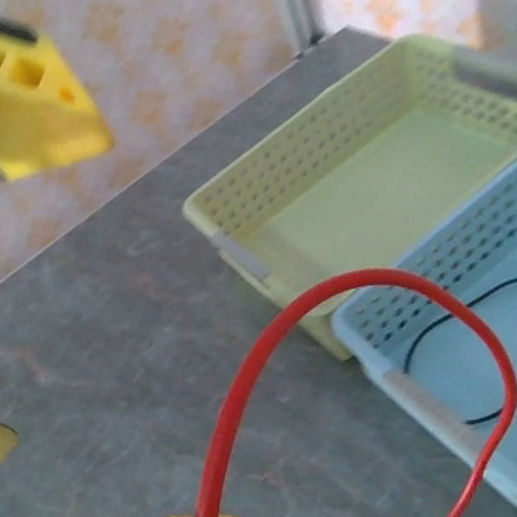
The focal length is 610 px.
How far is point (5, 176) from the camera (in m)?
0.224
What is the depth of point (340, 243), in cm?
57.5
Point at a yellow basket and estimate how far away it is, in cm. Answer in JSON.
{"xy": [366, 170], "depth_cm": 61.9}
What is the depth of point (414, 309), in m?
0.468
